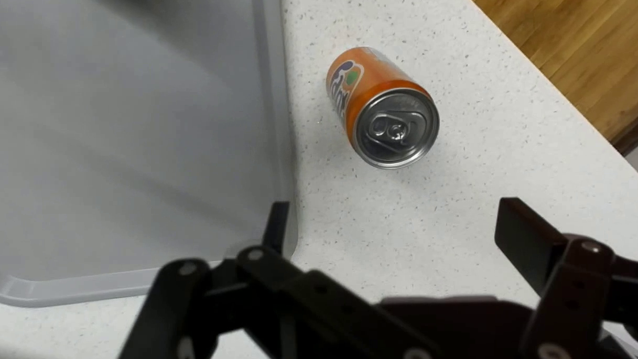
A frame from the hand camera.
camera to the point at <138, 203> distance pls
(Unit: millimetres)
346 millimetres

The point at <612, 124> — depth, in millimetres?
1443 millimetres

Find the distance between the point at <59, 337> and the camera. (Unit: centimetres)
42 centimetres

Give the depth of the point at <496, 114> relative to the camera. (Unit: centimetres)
35 centimetres

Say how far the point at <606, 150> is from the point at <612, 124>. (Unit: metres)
1.35 metres

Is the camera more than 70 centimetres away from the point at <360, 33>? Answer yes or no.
No

